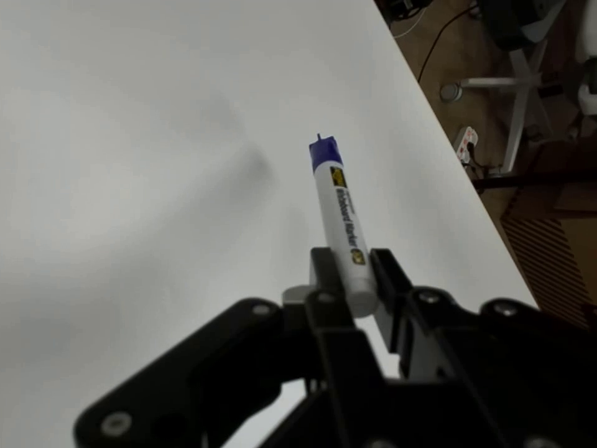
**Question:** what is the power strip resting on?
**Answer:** the power strip is on the floor, beyond the edge of the table.

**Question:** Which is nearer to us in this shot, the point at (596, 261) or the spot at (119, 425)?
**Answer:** spot at (119, 425)

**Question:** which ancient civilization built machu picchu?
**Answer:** machu picchu was built by the inca.

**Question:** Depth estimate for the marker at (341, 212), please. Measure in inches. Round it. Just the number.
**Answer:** 7

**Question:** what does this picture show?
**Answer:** it shows a black gripper with a whiteboard marker between its fingers above a white table.

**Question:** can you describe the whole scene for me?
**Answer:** a black robot gripper is reaching over a white tabletop, with a white and blue whiteboard marker at its fingers. past the edge of the table, the floor is visible with the wheeled base of a chair, some cables and a power strip.

